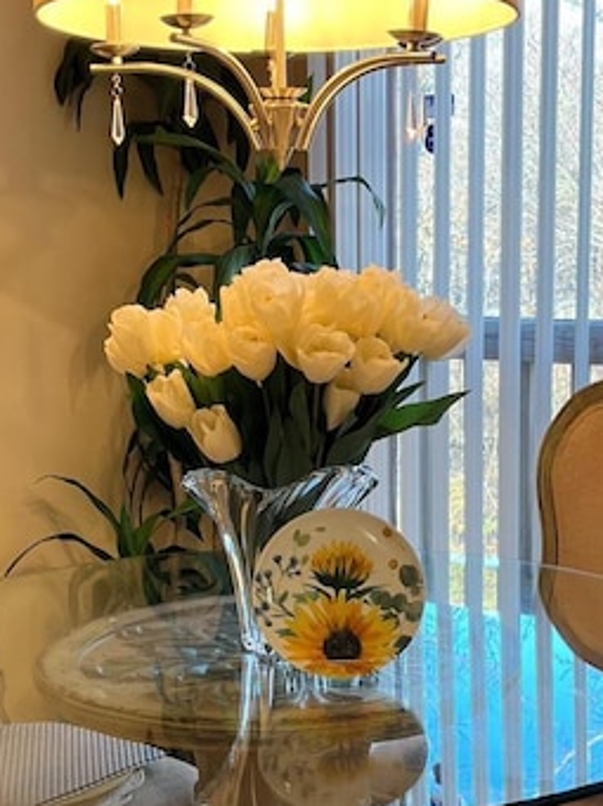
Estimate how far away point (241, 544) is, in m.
1.963
